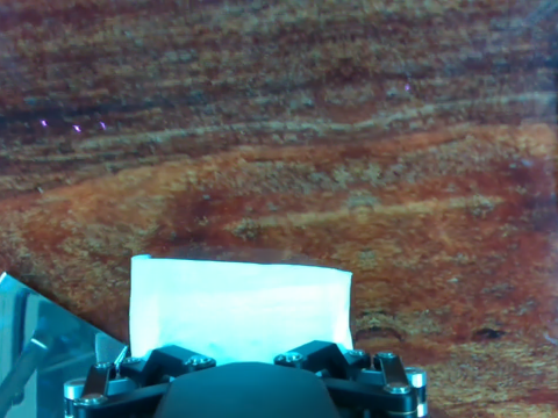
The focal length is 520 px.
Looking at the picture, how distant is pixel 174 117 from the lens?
0.357 metres

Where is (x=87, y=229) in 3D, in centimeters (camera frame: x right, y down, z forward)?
(-13.0, 1.4, 35.0)

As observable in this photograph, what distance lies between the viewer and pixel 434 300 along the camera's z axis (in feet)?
1.182

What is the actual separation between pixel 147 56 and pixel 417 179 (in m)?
0.204

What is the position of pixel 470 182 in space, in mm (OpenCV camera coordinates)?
(130, -18, 366)

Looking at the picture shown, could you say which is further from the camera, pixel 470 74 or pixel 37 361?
pixel 470 74

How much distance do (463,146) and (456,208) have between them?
4.2 centimetres

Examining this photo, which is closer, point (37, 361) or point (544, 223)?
point (37, 361)

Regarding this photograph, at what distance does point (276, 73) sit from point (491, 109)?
0.149 meters

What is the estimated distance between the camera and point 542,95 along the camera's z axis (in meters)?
0.373

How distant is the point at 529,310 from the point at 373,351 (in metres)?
0.108

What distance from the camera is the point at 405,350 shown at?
358mm

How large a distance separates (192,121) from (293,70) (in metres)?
0.078

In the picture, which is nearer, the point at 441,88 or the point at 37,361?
the point at 37,361

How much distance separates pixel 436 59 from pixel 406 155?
69mm

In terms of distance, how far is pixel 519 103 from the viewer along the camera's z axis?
14.63 inches

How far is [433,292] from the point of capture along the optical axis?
36.1 cm

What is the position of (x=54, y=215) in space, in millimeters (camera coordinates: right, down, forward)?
(-152, 4, 348)

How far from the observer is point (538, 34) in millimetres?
375

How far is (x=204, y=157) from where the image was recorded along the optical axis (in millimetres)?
357

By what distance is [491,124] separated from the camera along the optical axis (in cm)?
37.0
